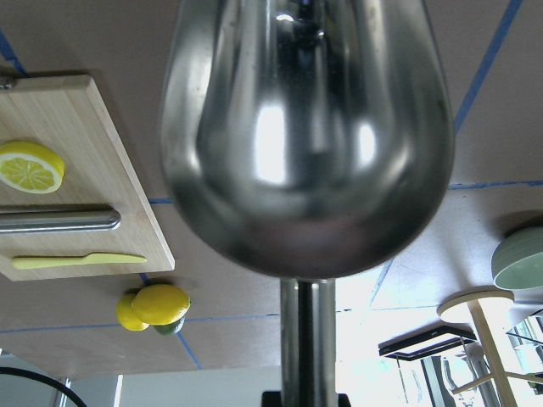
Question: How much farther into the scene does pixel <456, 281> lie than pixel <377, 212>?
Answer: Around 24.1 in

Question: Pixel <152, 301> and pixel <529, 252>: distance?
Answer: Around 21.8 in

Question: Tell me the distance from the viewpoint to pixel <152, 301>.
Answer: Around 24.4 in

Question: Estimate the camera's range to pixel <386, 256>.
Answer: Around 4.6 in

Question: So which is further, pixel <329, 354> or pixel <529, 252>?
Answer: Pixel <529, 252>

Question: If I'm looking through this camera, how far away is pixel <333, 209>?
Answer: Around 4.0 in

